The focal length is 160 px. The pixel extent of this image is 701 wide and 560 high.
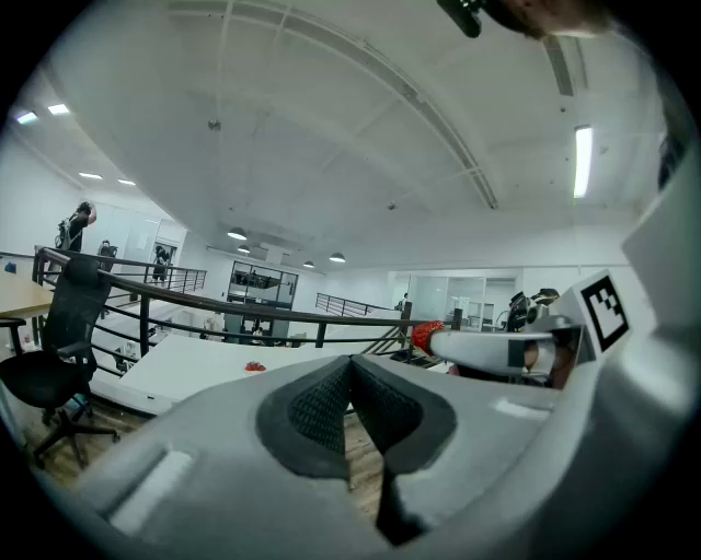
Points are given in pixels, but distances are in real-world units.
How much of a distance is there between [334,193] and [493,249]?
3844mm

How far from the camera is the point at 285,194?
3949mm

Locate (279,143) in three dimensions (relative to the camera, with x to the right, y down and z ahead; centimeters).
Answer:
(-129.6, -246.0, 240.9)

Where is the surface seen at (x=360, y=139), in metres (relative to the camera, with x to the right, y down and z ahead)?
(0.167, -2.240, 2.217)

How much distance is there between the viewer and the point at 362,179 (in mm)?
3275

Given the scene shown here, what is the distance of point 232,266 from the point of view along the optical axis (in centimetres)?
596.4

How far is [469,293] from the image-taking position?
4818 millimetres

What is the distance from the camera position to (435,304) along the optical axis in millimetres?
5521

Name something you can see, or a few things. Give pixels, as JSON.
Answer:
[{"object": "strawberry", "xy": [426, 333]}]

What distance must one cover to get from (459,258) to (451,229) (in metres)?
0.810

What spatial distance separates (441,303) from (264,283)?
22.775 ft

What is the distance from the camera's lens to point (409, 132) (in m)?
1.965

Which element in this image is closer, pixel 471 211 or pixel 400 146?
pixel 400 146

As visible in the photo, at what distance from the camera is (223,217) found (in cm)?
482.4

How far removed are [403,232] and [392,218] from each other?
1.712 ft

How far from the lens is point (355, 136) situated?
7.081ft

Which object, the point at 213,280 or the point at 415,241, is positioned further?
the point at 213,280
